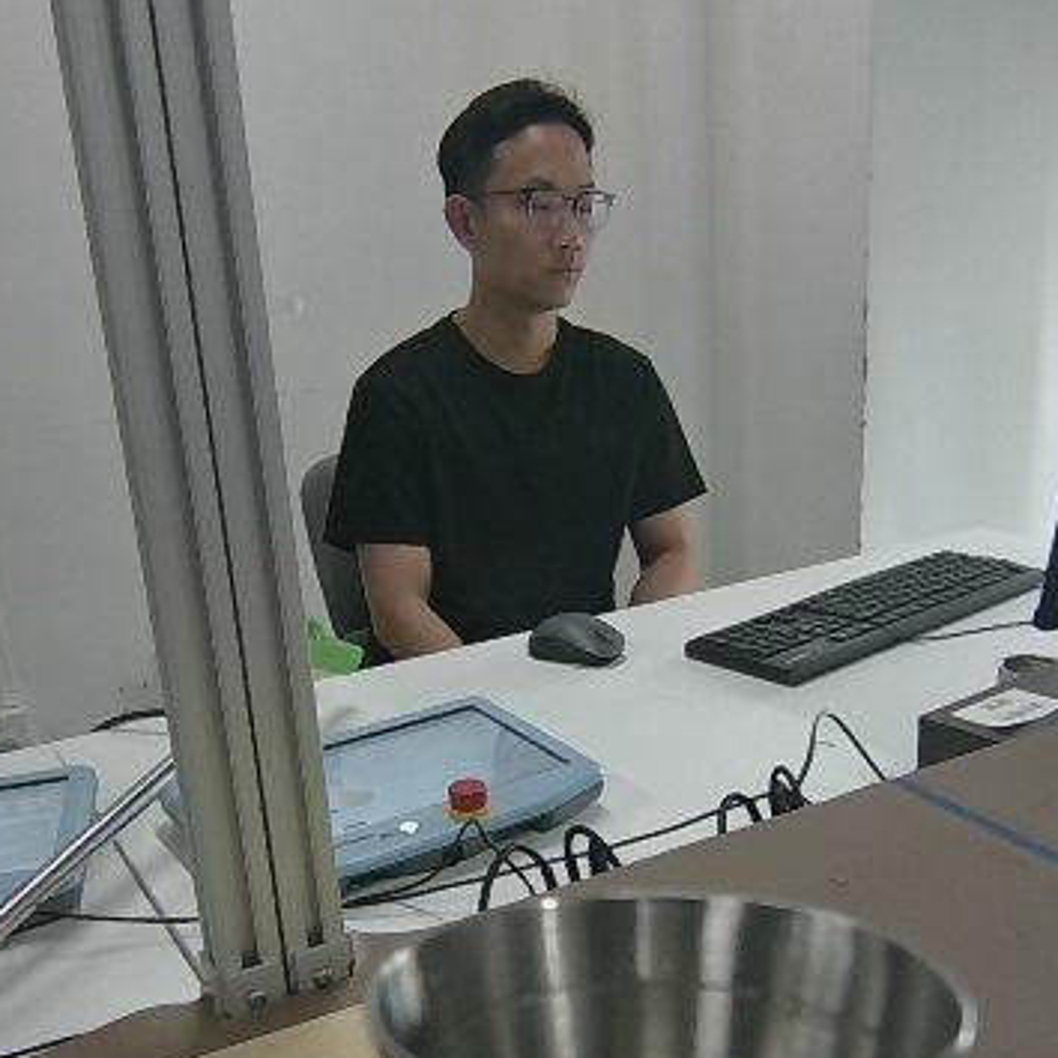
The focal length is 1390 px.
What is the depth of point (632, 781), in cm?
112.5
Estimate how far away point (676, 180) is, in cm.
260.4
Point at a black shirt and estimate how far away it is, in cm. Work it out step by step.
Position in the image: (515, 473)
Edge pixels: (373, 364), (618, 545)
Apparent size = √((618 − 373)² + (545 − 364)²) = 305 px
True size ≈ 40.5 cm
Depth = focal length × true size ÷ apparent size = 1390 × 40.5 ÷ 305 = 184.6 cm
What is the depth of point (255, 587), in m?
0.590
